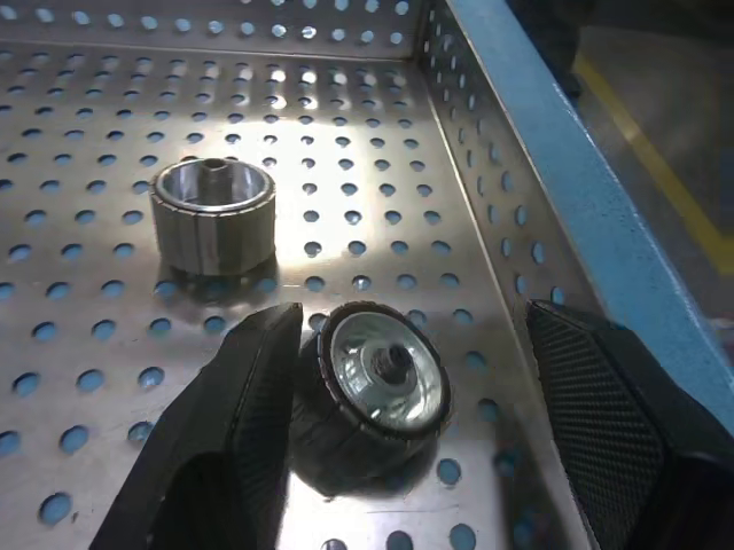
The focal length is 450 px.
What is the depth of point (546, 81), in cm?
21.4
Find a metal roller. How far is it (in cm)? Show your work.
Pixel: (202, 209)
Edge pixels: (155, 217), (274, 217)
Size in pixels = 274 - 155 = 119 px
True size: about 3.2 cm
Distance from the camera = focal length * true size / size in pixels = 450 * 3.2 / 119 = 12.1 cm
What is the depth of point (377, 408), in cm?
9.4
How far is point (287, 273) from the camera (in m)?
0.140
